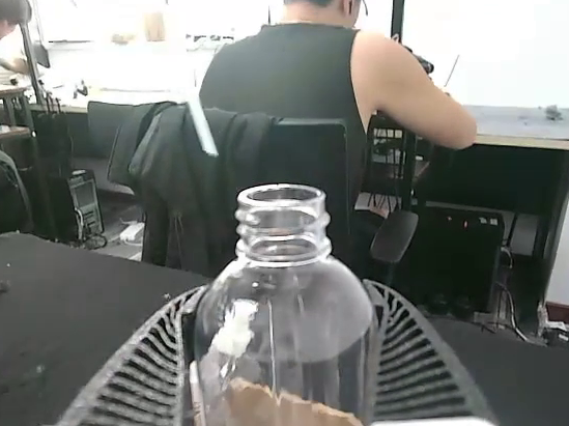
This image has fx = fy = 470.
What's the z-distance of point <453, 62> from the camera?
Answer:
5.8 feet
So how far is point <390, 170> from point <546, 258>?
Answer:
2.4 feet
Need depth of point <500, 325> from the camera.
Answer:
5.2 feet
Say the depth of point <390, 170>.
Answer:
4.8 feet
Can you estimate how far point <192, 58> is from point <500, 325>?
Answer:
6.4 feet
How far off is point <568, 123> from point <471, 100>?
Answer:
1.2 feet
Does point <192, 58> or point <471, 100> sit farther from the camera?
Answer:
Point <192, 58>
